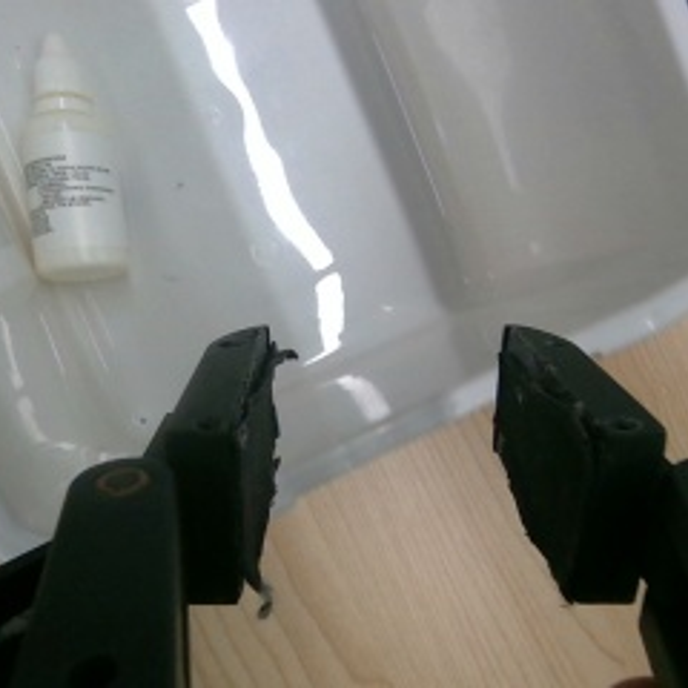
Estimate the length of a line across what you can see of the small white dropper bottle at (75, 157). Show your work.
Physical size ≈ 3.2 cm
Edge pixels: (21, 165), (112, 152)
Size in the image = √((112 - 21)² + (165 - 152)²) = 92 px
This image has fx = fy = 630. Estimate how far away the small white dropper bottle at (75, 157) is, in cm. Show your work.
Distance from the camera = focal length × physical size / size in the image = 630 × 3.2 / 92 = 21.9 cm
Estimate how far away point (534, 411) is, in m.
0.087
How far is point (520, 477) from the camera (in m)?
0.093
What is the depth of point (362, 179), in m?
0.254
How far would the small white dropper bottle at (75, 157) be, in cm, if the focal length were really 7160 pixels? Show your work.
Distance from the camera = focal length × physical size / size in the image = 7160 × 3.2 / 92 = 249.0 cm
